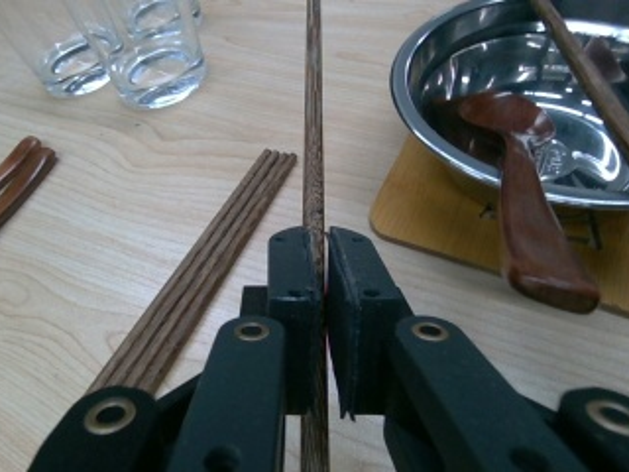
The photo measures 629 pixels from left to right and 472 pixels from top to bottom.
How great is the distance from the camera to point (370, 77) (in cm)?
26.9

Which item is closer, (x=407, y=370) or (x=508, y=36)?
(x=407, y=370)

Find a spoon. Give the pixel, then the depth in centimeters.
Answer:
[523,185], 12.8 centimeters

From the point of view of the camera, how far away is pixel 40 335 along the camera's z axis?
7.34 inches

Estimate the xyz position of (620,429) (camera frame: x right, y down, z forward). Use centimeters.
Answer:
(3.7, 2.4, 5.5)

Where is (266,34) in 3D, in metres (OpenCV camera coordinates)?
(-0.036, -0.149, 0.313)

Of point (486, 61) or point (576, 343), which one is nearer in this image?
point (576, 343)

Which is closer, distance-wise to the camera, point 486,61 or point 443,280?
point 443,280

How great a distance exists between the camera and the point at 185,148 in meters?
0.25

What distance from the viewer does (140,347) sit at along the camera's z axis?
174 mm

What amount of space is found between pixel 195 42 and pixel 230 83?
3.4 cm

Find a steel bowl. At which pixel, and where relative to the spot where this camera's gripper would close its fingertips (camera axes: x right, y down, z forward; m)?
[455,59], offset (0.069, -0.093, 0.103)

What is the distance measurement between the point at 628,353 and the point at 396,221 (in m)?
0.10

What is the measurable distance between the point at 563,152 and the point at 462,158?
0.282ft

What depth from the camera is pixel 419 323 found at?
0.07m

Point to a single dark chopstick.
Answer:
(313,118)

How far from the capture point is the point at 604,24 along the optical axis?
20.6 cm

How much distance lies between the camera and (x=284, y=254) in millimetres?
91

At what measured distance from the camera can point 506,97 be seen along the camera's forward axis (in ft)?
0.71

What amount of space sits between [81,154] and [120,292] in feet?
0.37
